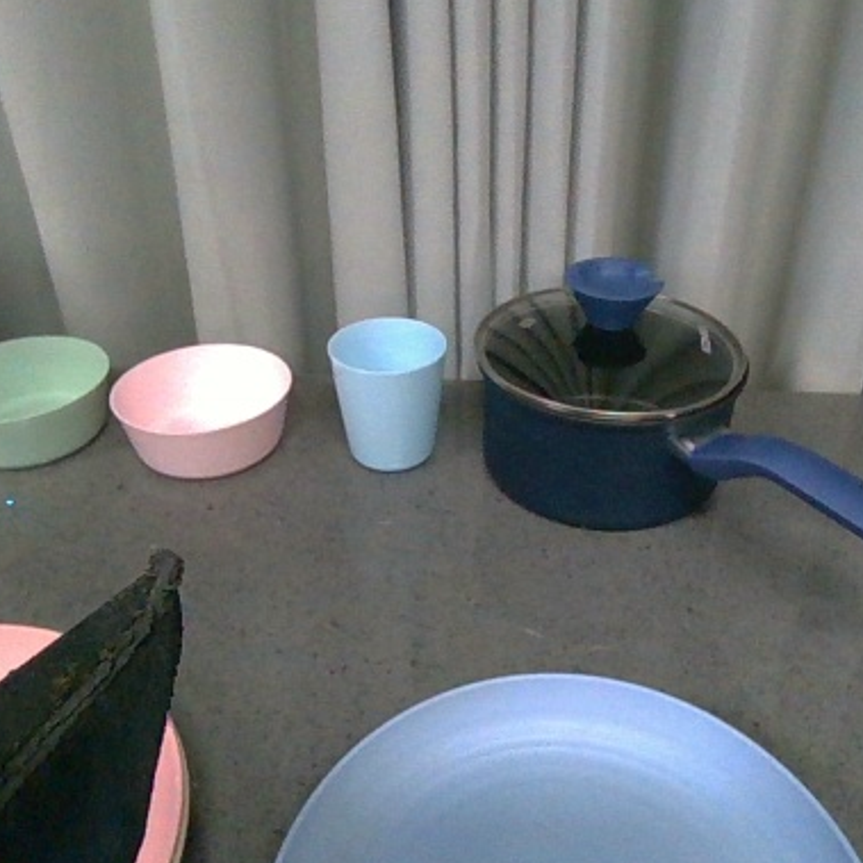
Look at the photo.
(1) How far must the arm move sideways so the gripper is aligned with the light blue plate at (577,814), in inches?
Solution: right: 1.4
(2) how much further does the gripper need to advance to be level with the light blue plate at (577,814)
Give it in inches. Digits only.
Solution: 6.4
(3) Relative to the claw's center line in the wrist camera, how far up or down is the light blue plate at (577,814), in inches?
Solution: down: 10.7
